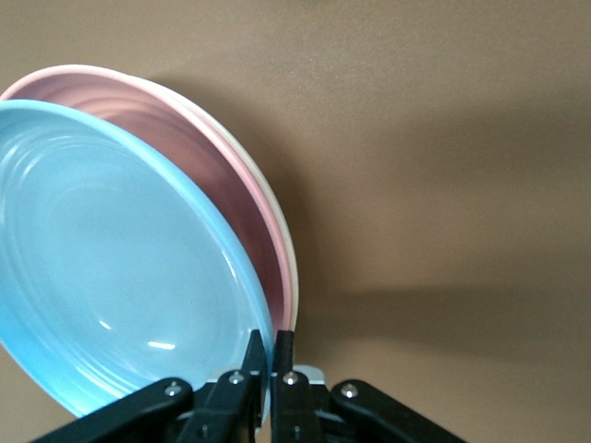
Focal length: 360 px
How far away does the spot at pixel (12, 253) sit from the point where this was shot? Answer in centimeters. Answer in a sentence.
The spot at pixel (12, 253) sits 20.3 cm from the camera.
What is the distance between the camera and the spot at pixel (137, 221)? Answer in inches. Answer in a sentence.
The spot at pixel (137, 221) lies at roughly 6.9 in from the camera.
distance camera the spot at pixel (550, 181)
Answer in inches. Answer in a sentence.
Relative to the camera, the spot at pixel (550, 181) sits at a depth of 5.6 in.
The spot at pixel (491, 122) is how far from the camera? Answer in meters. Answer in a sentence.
The estimated depth of the spot at pixel (491, 122) from the camera is 0.143 m.
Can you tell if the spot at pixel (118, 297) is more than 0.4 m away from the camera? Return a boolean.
false
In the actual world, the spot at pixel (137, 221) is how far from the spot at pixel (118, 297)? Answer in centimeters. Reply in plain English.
Straight-line distance, the spot at pixel (137, 221) to the spot at pixel (118, 297): 5.5 cm.
